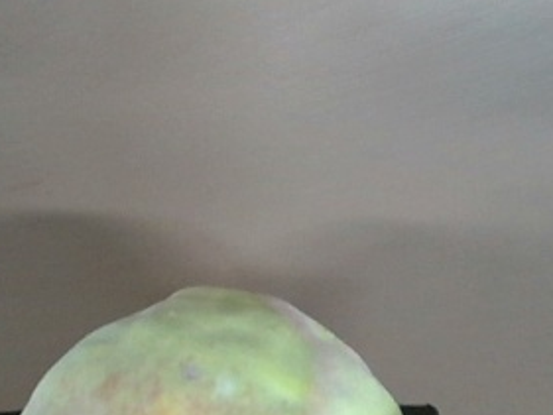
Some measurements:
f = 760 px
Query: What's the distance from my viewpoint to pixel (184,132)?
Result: Approx. 21.3 centimetres.
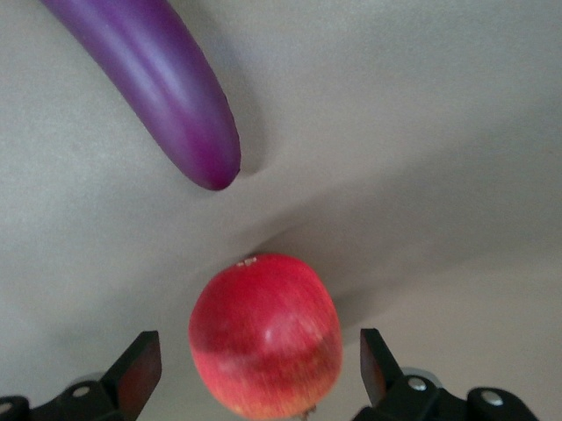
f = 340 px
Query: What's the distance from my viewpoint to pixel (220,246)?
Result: Approx. 19.9 centimetres.
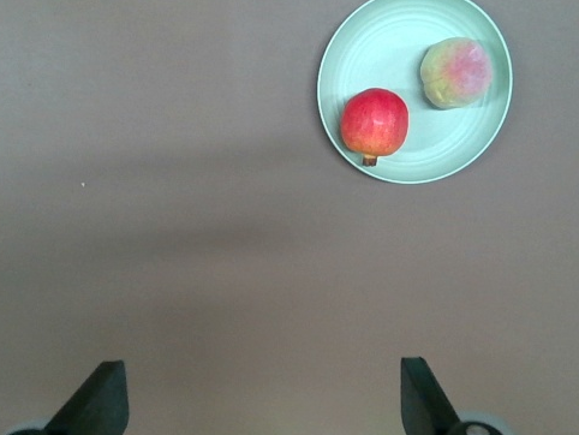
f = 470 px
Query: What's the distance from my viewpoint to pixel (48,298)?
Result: Approx. 66.3 centimetres.
